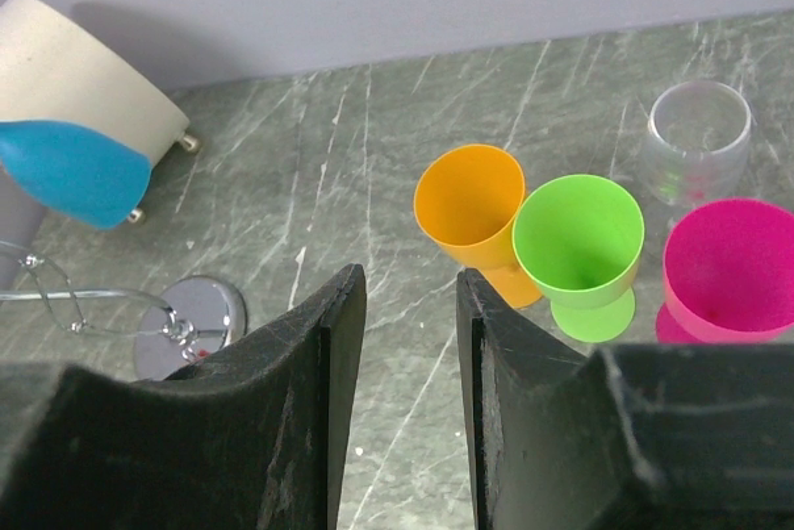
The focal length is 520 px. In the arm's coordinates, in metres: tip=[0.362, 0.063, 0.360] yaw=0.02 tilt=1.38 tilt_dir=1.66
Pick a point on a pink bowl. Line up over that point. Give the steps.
Pink bowl: pixel (746, 268)
Spot straight below the gripper: (565, 415)
Gap right in the image ≈ 0.139 m
Gap up in the image ≈ 0.073 m
Image right, in the arm's axes = (cos(yaw), sin(yaw)) = (cos(0.02), sin(0.02)) = (1.000, 0.020)
Image up, in the arm's axes = (-sin(yaw), cos(yaw)) = (-0.020, 1.000)
Move = gap right × image right + gap up × image up = 0.139 × (1.000, 0.020) + 0.073 × (-0.020, 1.000) = (0.138, 0.076) m
Target = tip + move = (0.362, 0.063) + (0.138, 0.076) = (0.500, 0.139) m
Length of the move = √(0.138² + 0.076²) = 0.158 m
Lined up to begin with (within 0.02 m)? 0.158 ≥ 0.02, so no
